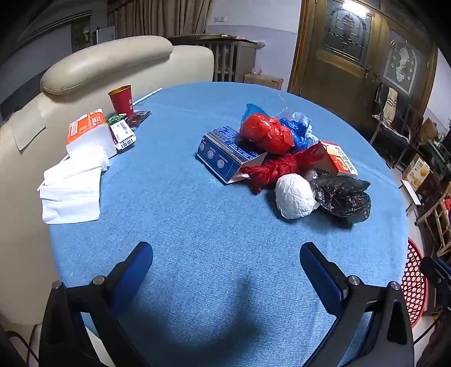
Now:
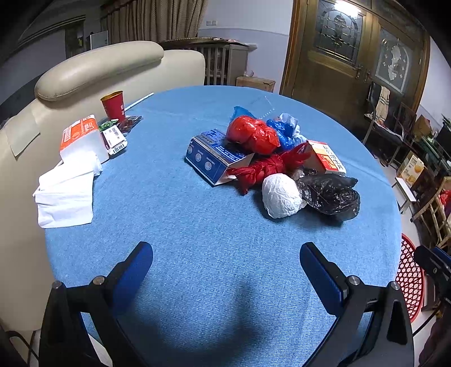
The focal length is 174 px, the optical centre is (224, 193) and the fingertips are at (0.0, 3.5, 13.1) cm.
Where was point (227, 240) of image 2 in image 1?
[240, 240]
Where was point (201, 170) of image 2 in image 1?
[213, 168]
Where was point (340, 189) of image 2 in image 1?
[352, 191]
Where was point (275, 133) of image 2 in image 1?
[290, 133]
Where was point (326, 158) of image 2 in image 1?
[339, 159]
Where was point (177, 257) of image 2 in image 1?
[189, 257]
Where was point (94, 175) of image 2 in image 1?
[101, 170]
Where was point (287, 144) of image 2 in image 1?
[300, 144]
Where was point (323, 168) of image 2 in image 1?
[336, 169]
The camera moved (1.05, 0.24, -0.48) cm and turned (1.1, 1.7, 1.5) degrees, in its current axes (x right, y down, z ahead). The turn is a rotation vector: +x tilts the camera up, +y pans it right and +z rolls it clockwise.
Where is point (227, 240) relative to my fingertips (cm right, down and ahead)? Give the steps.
In image 1: (240, 240)
Lens distortion: small
Corrected for the turn = (240, 240) rotated by (-1.1, -1.7, -1.5) degrees = (236, 243)
Disparity in x = 236 − 227 = 9 px, too small to triangulate
Estimated depth ≈ 19.4 cm
Right of the camera ≈ 0.3 cm
Down from the camera ≈ 5.4 cm
From the fingertips = (right, down, depth) − fingertips = (0.3, 5.4, 19.4) − (0.0, 3.5, 13.1) = (0.3, 1.9, 6.3) cm
Between the fingers? no
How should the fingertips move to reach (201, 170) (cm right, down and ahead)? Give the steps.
In image 1: (213, 168)
Lens distortion: small
Corrected for the turn = (213, 168) rotated by (-1.1, -1.7, -1.5) degrees = (207, 172)
Disparity in x = 207 − 201 = 6 px, too small to triangulate
Estimated depth ≈ 25.7 cm
Right of the camera = (x − centre x) × depth ÷ focal length = (201 − 224) × 25.7 ÷ 174 = -3.4 cm
Down from the camera = (y − centre y) × depth ÷ focal length = (170 − 193) × 25.7 ÷ 174 = -3.4 cm
From the fingertips = (right, down, depth) − fingertips = (-3.4, -3.4, 25.7) − (0.0, 3.5, 13.1) = (-3.4, -6.9, 12.6) cm
Between the fingers? no
